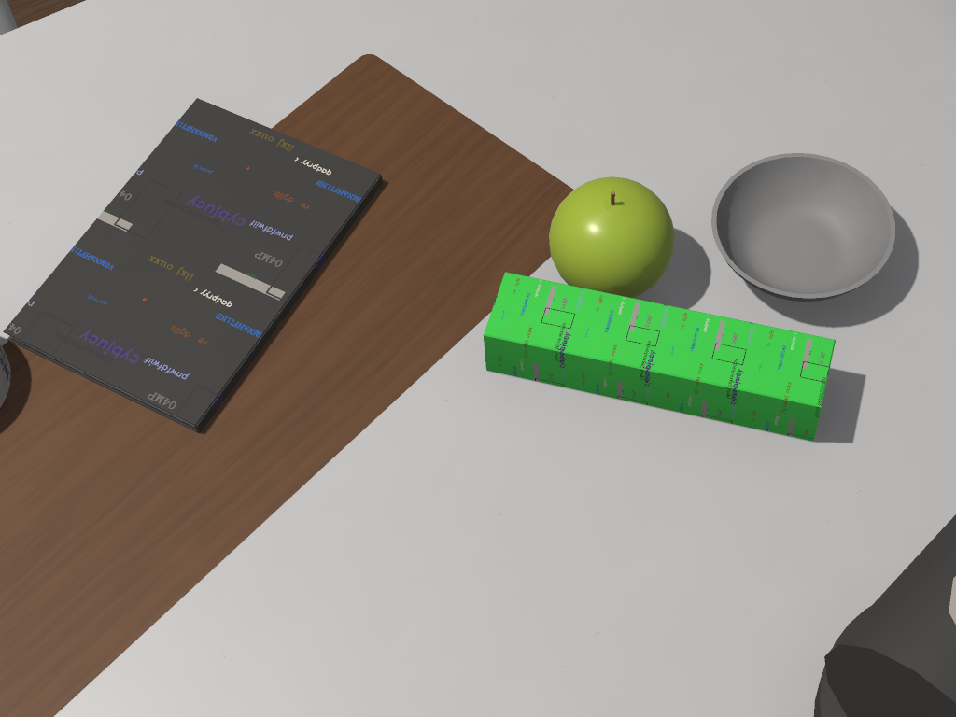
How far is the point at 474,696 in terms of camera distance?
2.917 ft

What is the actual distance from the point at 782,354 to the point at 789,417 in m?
0.036

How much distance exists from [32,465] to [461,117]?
36.0cm

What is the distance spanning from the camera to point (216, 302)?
3.365ft

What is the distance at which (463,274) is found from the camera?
1039mm

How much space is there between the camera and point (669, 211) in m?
1.058

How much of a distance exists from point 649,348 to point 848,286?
0.446ft

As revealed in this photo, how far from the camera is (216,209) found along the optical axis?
1.065m

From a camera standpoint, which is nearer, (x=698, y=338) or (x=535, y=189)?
(x=698, y=338)

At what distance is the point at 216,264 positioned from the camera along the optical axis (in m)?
1.041

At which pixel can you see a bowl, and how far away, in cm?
[803,226], 104.1 cm

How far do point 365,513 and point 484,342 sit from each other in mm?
121

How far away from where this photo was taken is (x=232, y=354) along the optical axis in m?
1.004

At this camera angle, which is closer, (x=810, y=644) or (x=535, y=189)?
(x=810, y=644)

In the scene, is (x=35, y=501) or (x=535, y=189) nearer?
(x=35, y=501)

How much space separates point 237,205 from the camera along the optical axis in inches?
41.95

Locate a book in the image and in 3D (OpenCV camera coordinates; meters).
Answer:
[195,263], at (-0.177, -0.059, 1.042)

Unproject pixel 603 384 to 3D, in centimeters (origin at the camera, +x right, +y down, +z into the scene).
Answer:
(7.4, 1.5, 97.4)

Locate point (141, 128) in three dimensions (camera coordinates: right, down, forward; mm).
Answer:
(-226, -155, 1118)
